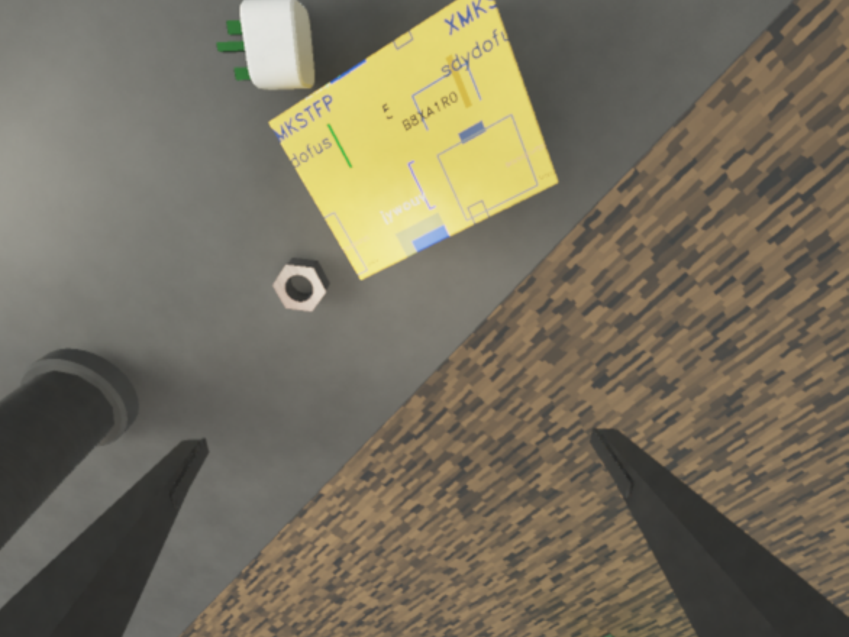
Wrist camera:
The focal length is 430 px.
up or down, gripper frame, gripper line to the box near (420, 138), how far
A. 7.7 cm up B. 7.7 cm down
Answer: A.
Horizontal and vertical move so the jaws point at the charger?
A. 6.1 cm right; 12.0 cm down B. 6.1 cm right; 12.0 cm up C. 6.1 cm left; 12.0 cm down D. 6.1 cm left; 12.0 cm up
Answer: D.
fingertips to the nut, forward component along the tool axis only?
A. 40.6 cm B. 19.2 cm C. 86.0 cm D. 182.2 cm
Answer: B.
